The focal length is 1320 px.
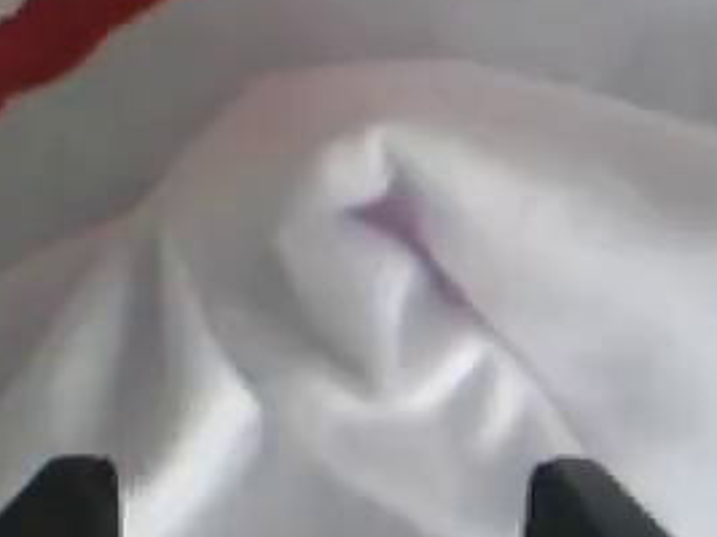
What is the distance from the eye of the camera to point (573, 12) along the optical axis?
0.195 metres

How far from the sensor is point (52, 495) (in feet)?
0.347

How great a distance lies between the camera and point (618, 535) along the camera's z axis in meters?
0.102

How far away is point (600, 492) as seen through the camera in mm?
110

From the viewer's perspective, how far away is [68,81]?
0.640 feet

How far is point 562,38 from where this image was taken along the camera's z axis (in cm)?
19.4

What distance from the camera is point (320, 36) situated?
0.193 m

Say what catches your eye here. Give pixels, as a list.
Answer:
- shirt (379, 240)

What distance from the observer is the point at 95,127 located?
7.78 inches
